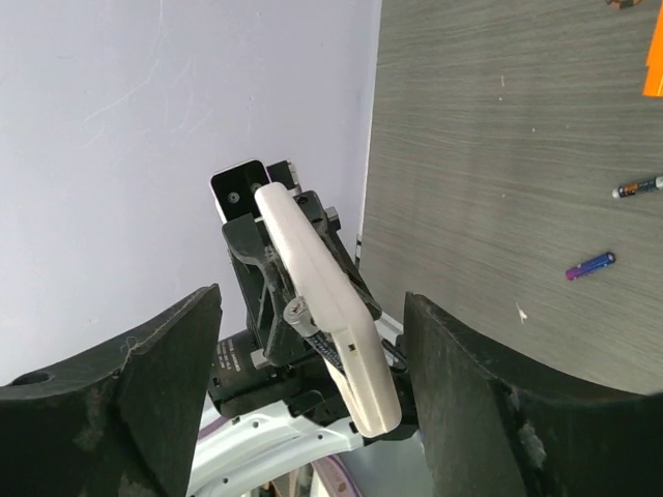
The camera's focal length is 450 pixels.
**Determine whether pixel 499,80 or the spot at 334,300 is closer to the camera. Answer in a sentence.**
It looks like the spot at 334,300 is nearer.

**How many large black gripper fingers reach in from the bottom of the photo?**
Two

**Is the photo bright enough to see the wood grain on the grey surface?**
Yes, the lighting is bright enough to show the wood grain.

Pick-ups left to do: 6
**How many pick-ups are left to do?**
There are 6 pick-ups left to do.

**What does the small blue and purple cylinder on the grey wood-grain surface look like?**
A battery

